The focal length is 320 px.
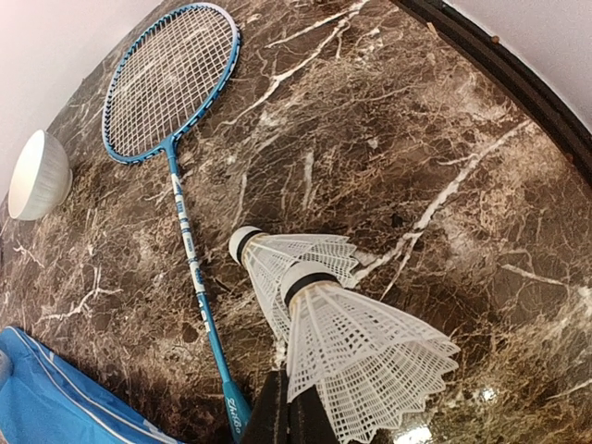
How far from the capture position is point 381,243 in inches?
7.34

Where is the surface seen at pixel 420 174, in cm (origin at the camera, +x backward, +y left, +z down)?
(-18.5, -8.3, -3.0)

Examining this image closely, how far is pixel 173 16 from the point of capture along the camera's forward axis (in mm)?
353

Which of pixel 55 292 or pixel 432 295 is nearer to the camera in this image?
pixel 432 295

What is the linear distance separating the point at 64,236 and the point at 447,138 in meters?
0.423

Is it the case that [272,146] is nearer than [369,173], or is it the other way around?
[369,173]

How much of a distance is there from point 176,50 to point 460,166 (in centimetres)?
32.6

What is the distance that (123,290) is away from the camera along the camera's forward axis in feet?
0.875

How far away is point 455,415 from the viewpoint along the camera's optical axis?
14.3cm

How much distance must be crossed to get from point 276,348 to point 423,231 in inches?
4.67

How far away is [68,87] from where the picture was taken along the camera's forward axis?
1.467ft

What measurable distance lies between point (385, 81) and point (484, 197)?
0.108 meters

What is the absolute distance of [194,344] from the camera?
8.78 inches

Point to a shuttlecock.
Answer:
(356, 355)

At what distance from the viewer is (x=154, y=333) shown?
0.791 ft

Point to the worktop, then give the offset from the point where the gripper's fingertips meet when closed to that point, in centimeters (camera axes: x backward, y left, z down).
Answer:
[444, 139], offset (-9.0, -10.1, -10.6)

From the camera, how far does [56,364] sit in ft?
0.881

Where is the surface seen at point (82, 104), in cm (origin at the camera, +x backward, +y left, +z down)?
(-40.1, 32.0, -18.5)
